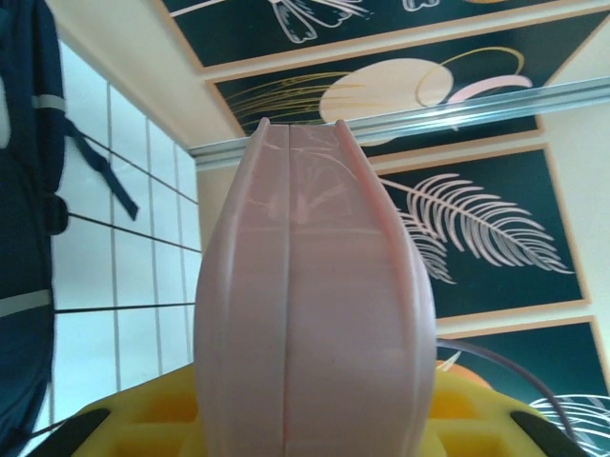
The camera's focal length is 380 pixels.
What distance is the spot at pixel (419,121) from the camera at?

~31.5 in

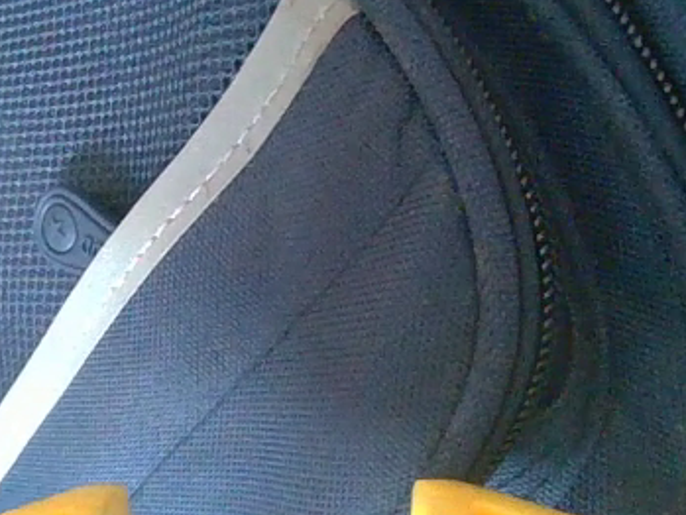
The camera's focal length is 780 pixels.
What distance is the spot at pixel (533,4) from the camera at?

~4.0 in

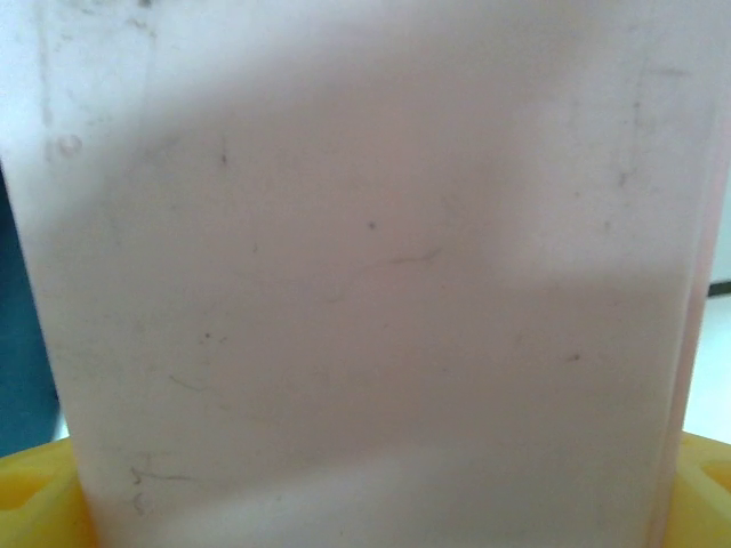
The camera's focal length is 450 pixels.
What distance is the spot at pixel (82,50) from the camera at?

~1.9 in

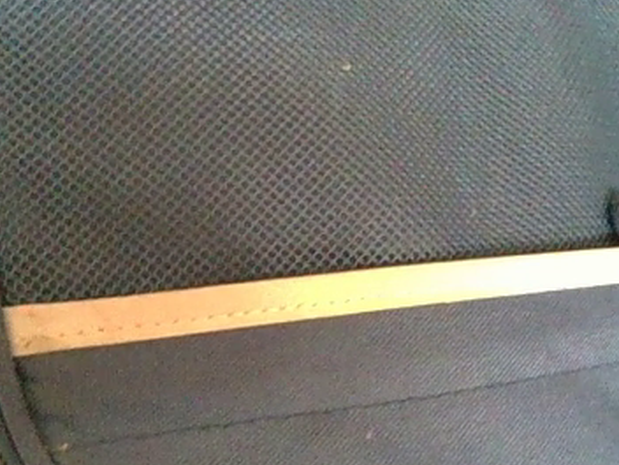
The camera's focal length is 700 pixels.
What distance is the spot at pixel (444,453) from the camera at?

~6.0 in

